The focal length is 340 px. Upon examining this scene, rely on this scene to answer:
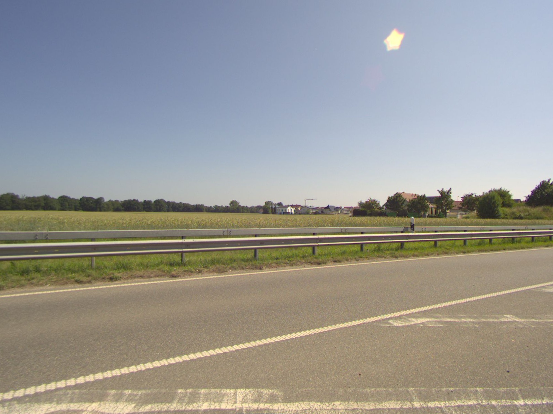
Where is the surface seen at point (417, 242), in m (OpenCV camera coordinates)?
(5.93, 1.42, 14.55)

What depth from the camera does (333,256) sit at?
9.56 m

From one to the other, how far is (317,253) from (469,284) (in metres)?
3.96

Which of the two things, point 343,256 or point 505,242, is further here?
point 505,242

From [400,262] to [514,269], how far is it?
2735 mm

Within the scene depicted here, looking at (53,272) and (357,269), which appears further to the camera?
(357,269)

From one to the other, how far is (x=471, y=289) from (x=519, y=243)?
11.1 meters

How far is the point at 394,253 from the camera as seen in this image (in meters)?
10.9

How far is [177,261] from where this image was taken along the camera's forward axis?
26.4ft

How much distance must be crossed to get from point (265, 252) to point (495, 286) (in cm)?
584

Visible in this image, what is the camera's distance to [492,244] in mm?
14106

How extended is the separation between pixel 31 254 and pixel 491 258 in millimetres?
12317

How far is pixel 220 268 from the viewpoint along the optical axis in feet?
25.4

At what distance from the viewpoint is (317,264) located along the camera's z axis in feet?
28.9

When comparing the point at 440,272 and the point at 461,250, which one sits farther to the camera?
the point at 461,250

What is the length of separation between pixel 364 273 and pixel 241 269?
2.80m

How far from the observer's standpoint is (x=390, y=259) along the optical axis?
9.97 m

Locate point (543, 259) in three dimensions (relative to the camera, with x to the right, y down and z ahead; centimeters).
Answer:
(844, 160, 1112)

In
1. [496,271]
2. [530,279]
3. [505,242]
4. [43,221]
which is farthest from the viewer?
[505,242]

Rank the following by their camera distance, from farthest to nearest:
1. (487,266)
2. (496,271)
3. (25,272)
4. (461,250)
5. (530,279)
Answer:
(461,250)
(487,266)
(496,271)
(530,279)
(25,272)

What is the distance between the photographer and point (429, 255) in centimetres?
1123

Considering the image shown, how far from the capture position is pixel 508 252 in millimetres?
12624

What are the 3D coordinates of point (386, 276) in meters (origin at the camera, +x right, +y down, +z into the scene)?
(2.40, 1.46, 7.49)
